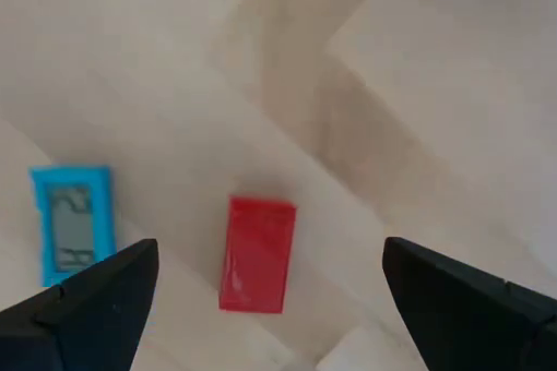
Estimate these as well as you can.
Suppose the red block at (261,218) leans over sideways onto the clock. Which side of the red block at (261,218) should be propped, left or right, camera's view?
left
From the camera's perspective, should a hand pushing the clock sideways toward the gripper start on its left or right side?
left
